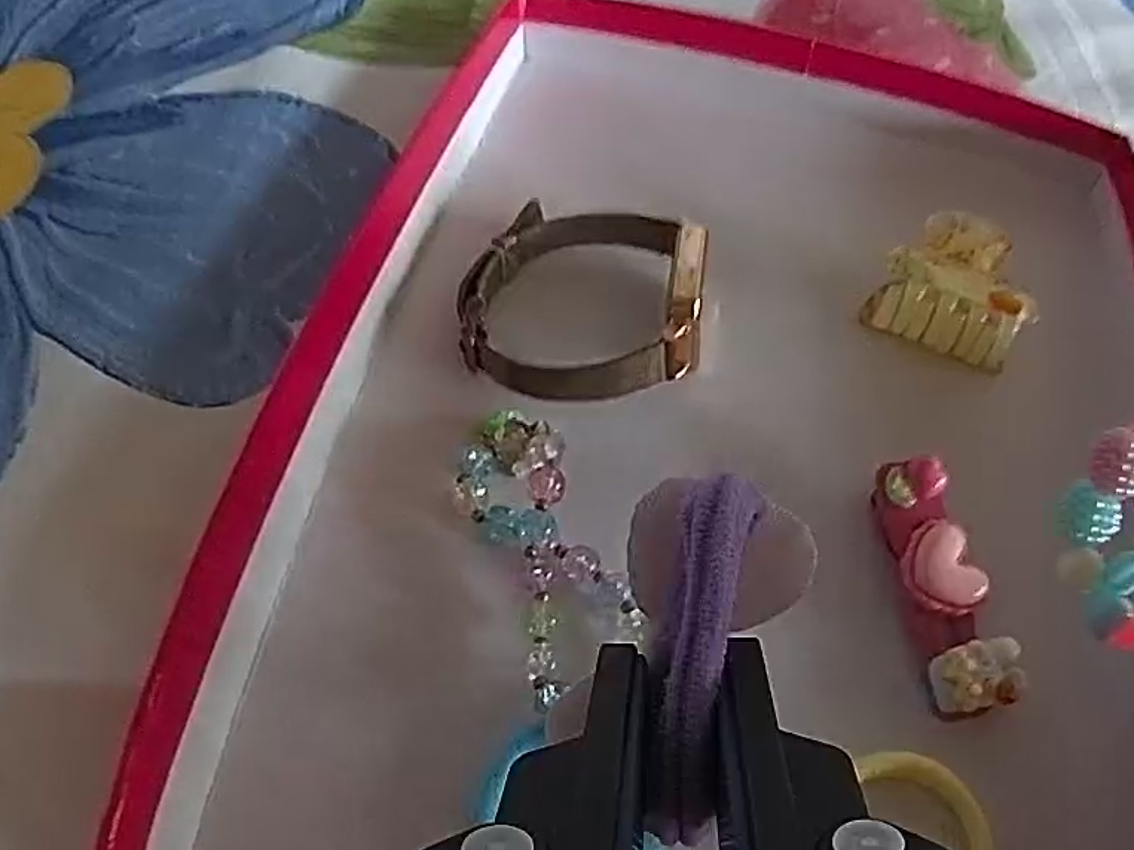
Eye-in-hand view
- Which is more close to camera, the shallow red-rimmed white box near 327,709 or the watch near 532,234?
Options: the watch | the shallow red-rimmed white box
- the shallow red-rimmed white box
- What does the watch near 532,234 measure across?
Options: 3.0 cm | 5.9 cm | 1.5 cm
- 5.9 cm
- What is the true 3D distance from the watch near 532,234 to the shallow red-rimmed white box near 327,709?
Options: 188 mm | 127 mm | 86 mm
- 127 mm
